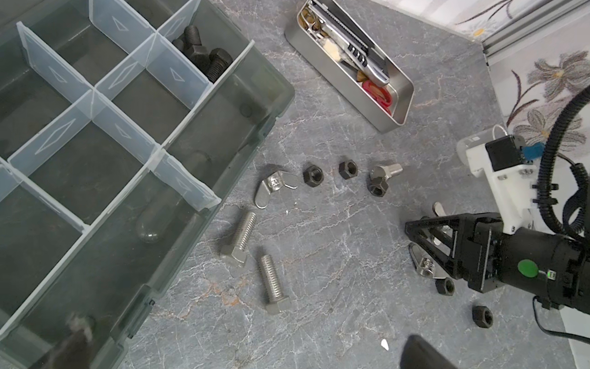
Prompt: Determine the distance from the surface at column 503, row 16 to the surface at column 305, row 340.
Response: ~74.9 cm

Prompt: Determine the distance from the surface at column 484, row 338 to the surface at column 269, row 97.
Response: ~42.7 cm

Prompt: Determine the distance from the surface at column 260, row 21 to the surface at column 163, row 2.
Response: ~12.6 cm

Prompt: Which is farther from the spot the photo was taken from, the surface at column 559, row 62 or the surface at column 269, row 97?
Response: the surface at column 559, row 62

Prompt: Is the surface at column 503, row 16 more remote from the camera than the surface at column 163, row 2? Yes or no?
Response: yes

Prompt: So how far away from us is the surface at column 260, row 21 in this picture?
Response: ~38.7 cm

